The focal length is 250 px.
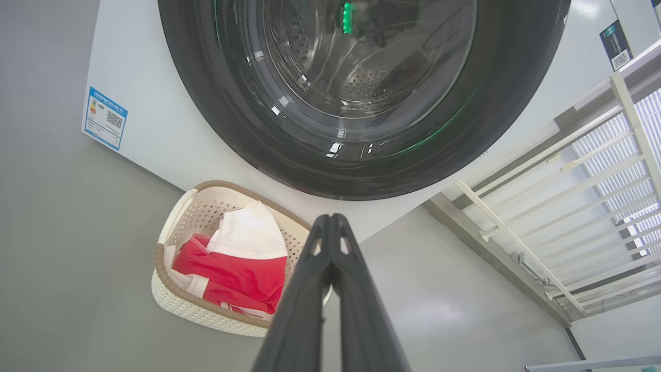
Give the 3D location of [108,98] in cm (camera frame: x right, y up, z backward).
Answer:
(-39.3, 17.5, -42.3)

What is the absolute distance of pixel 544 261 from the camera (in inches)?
71.63

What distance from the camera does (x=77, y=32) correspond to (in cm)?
55.7

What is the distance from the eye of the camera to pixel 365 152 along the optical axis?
1.471ft

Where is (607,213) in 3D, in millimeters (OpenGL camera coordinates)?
(1785, -100, -1529)

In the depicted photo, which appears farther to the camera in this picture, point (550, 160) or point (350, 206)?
point (550, 160)

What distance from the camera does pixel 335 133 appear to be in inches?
17.97

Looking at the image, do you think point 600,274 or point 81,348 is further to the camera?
point 600,274

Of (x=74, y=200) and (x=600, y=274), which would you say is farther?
(x=600, y=274)

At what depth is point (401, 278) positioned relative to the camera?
1.034 m

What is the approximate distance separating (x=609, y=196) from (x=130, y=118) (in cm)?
232.9

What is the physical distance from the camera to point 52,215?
0.379m

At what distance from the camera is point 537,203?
159.3cm

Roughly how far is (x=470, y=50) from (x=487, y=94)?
0.211ft

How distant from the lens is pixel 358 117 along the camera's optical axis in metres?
0.447

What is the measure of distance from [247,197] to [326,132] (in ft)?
0.687

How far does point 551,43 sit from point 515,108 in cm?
8.3

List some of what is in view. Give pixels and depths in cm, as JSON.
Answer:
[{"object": "door", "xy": [490, 119], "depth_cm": 36.0}, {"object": "basket", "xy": [170, 299], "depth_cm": 38.8}, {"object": "white railing", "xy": [568, 206], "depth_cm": 156.4}]
